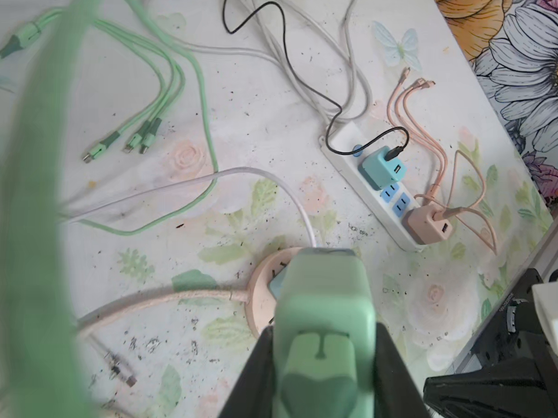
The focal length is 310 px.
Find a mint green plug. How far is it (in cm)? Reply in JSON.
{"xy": [323, 319], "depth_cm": 7.4}
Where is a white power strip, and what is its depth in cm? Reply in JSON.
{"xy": [391, 202], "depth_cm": 41.4}
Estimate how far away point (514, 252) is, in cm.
54.2
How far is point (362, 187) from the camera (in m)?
0.410
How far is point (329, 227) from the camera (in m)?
0.395
